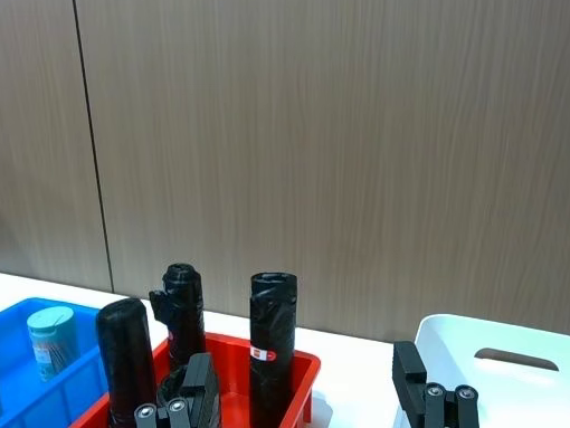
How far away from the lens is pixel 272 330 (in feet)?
1.369

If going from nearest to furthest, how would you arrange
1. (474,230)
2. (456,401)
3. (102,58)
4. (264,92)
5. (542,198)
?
(456,401) < (542,198) < (474,230) < (264,92) < (102,58)

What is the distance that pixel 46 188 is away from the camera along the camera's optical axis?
0.730 m

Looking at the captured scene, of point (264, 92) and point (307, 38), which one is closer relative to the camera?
point (307, 38)

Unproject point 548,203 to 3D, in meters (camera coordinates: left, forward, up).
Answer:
(-0.302, 0.497, 0.012)

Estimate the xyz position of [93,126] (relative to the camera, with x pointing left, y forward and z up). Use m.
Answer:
(0.289, 0.669, 0.131)

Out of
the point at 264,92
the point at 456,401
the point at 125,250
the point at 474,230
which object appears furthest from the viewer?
the point at 125,250

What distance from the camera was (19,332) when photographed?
56.0cm

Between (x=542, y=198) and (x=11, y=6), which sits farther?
(x=11, y=6)

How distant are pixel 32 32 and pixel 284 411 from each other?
0.632m

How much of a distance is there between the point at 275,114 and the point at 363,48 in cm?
13.6

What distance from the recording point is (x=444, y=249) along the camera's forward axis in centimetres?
55.1

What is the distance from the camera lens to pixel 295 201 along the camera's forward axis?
59.8cm

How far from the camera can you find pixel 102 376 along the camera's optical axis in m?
0.482

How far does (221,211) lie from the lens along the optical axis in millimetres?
639

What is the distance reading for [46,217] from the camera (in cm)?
74.8

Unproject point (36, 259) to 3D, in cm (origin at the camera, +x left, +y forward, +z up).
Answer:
(44.3, 78.5, -8.2)

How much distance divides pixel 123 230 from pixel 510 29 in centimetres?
59.7

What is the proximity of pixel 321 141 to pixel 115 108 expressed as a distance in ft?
1.022

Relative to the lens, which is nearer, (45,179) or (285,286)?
(285,286)

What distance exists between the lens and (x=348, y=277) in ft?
1.985

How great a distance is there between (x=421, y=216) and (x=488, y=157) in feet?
0.341

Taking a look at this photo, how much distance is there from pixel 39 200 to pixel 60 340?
1.086 ft
